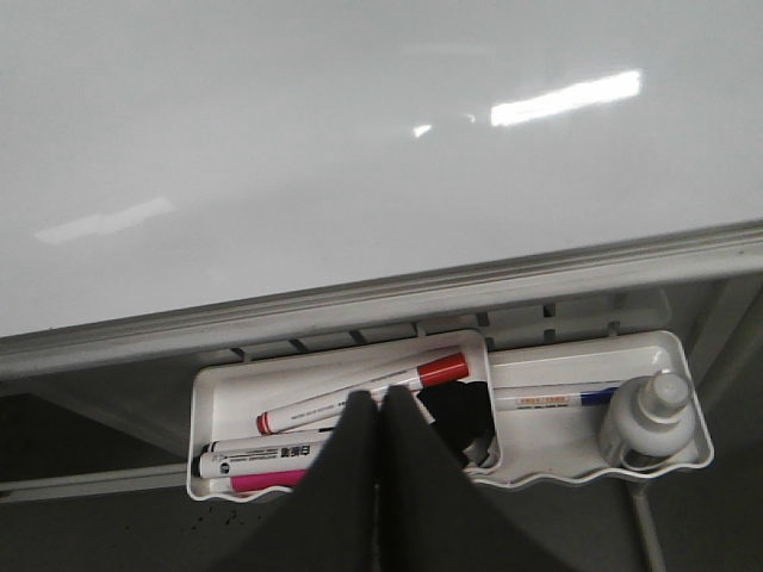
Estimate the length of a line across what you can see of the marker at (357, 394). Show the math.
Real span ≈ 14.1 cm
Edge pixels: (256, 425), (465, 363)
Apparent span = √((465 − 256)² + (425 − 363)²) = 218 px
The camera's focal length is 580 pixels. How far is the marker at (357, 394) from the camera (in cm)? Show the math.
Depth = focal length × real span ÷ apparent span = 580 × 14.1 ÷ 218 = 37.5 cm
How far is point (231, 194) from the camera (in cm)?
23.1
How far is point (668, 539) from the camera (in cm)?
87.8
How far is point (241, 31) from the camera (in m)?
0.21
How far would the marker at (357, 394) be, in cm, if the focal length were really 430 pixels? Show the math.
Depth = focal length × real span ÷ apparent span = 430 × 14.1 ÷ 218 = 27.8 cm
